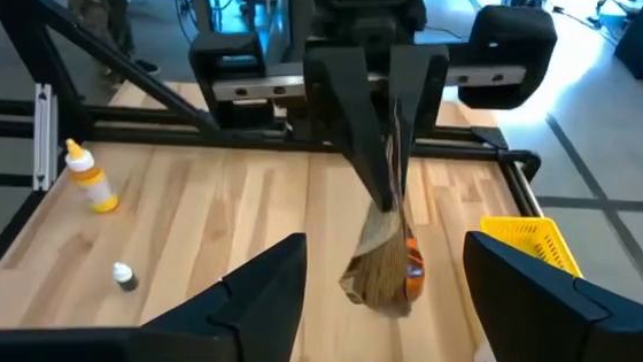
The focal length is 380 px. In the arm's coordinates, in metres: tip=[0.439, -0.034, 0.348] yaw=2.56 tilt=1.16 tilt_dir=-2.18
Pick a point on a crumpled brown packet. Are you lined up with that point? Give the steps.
Crumpled brown packet: pixel (384, 270)
Where the gripper would land if lowered straight down: below the image
Offset right in the image ≈ 0.002 m
Offset up in the image ≈ 0.021 m
Image right, in the arm's axes = (cos(yaw), sin(yaw)) = (cos(2.56), sin(2.56)) = (-0.836, 0.549)
Image up, in the arm's axes = (-sin(yaw), cos(yaw)) = (-0.549, -0.836)
Move = offset right × image right + offset up × image up = 0.002 × (-0.836, 0.549) + 0.021 × (-0.549, -0.836) = (-0.013, -0.016) m
New position = tip + move = (0.439, -0.034) + (-0.013, -0.016) = (0.426, -0.050) m
Distance to move = √((-0.013)² + (-0.016)²) = 0.021 m
Lined up (within 0.02 m)? 0.021 ≥ 0.02, so no
